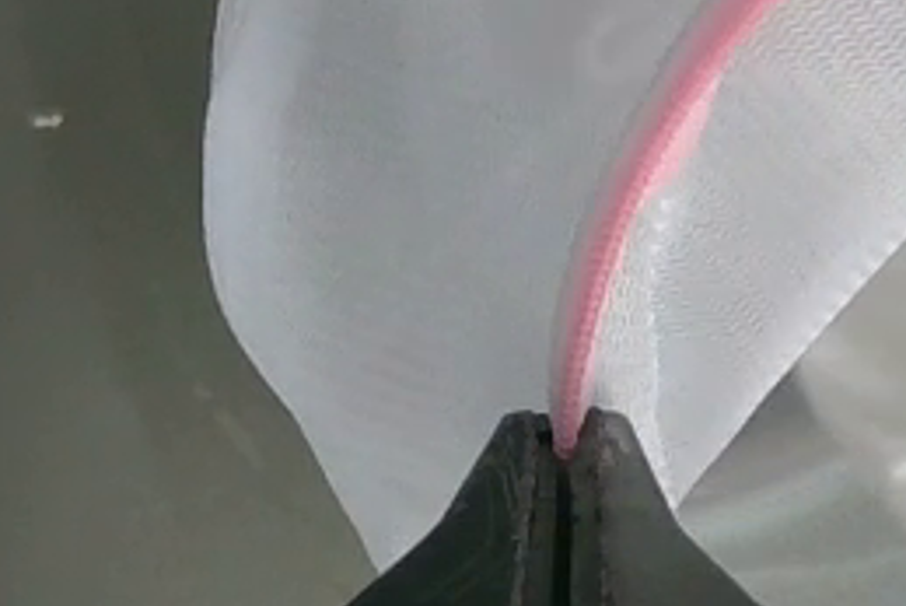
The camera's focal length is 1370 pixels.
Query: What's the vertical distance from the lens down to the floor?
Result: 207 millimeters.
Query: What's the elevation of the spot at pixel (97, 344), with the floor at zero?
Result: 0 millimeters.
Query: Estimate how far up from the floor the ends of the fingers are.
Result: 79 millimeters.
